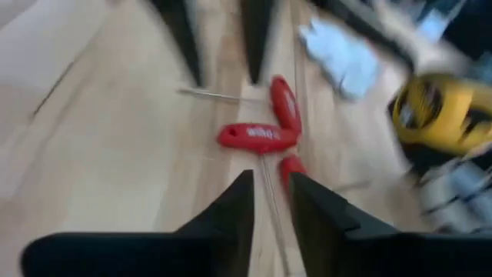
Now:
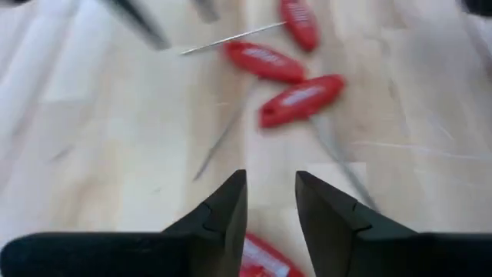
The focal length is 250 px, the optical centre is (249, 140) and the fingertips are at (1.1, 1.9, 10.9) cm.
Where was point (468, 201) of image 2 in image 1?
out of view
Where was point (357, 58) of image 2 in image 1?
[321, 157]
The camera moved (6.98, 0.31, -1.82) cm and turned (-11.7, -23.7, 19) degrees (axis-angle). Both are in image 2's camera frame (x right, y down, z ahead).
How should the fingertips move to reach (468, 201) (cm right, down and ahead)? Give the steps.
In image 1: out of view, so can't triangulate
Estimated depth ≈ 16.9 cm
Right of the camera ≈ 15.0 cm
Down from the camera ≈ 4.2 cm
Offset = (right, down, depth) − fingertips = (15.0, 4.2, 16.9) − (1.1, 1.9, 10.9) = (13.9, 2.3, 6.0) cm
Is that point where the fingertips would close? no
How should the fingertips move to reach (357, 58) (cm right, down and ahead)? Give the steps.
In image 1: (321, 157)
Lens distortion: small
Corrected for the turn = (321, 157) rotated by (11.7, 23.7, -19) degrees = (451, 52)
Parallax in x = 451 − 357 = 94 px
Pixels from centre = 451 − 249 = 202 px
Depth = (focal length × move right − pixels from centre × move ahead) / parallax = (250 × 6.98 − 202 × (-1.82)) / 94 = (1745 − (-367.64)) / 94 = 2112.64 / 94 = 22.5 cm
Right of the camera = (x − centre x) × depth / focal length = (357 − 249) × 22.5 / 250 = 9.7 cm
Down from the camera = (y − centre y) × depth / focal length = (58 − 140) × 22.5 / 250 = -7.4 cm
Offset = (right, down, depth) − fingertips = (9.7, -7.4, 22.5) − (1.1, 1.9, 10.9) = (8.6, -9.3, 11.6) cm
Is that point where the fingertips would close? no
